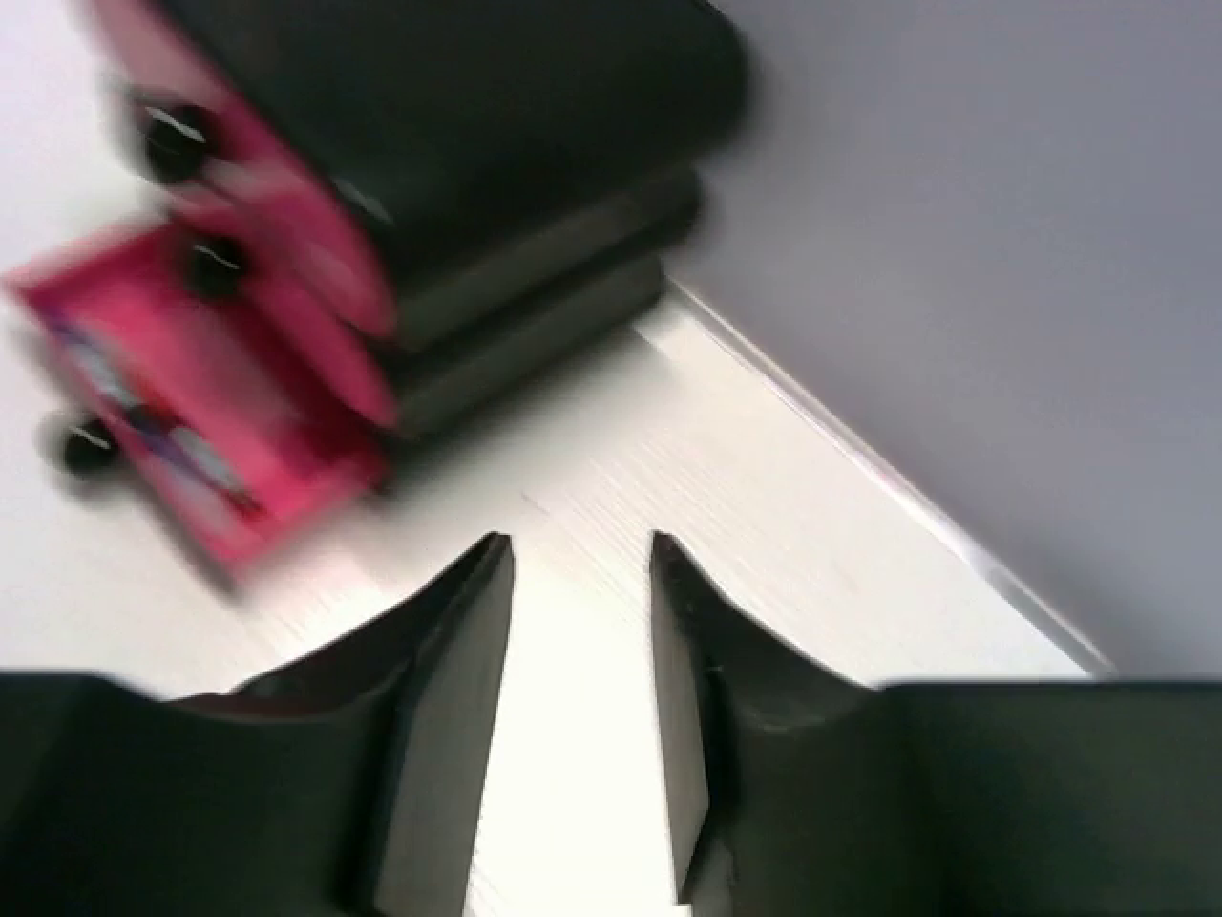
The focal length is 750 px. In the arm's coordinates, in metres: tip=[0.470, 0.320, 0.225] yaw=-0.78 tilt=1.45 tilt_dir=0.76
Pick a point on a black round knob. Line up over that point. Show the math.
Black round knob: at (180, 151)
Going straight down, the gripper lands at: (479, 757)
Gap right in the image ≈ -0.126 m
Gap up in the image ≈ 0.146 m
Image right, in the arm's axes = (cos(yaw), sin(yaw)) = (cos(-0.78), sin(-0.78)) = (0.711, -0.703)
Image up, in the arm's axes = (-sin(yaw), cos(yaw)) = (0.703, 0.711)
Move = gap right × image right + gap up × image up = -0.126 × (0.711, -0.703) + 0.146 × (0.703, 0.711) = (0.013, 0.192) m
New position = tip + move = (0.470, 0.320) + (0.013, 0.192) = (0.483, 0.512) m
Length of the move = √(0.013² + 0.192²) = 0.192 m
Lined up to begin with (within 0.02 m)? 0.192 ≥ 0.02, so no
